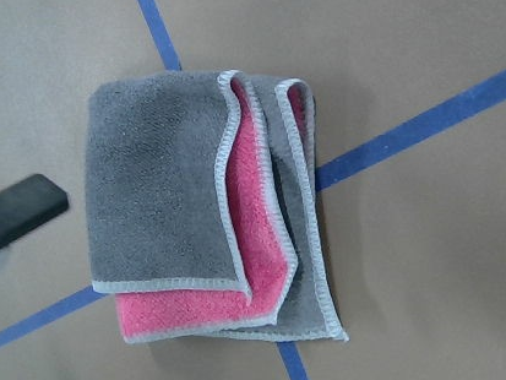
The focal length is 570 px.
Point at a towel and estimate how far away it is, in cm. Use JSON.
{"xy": [267, 180], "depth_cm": 24.7}
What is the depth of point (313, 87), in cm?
25.4
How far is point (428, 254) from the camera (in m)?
0.23
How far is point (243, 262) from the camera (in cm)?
25.8
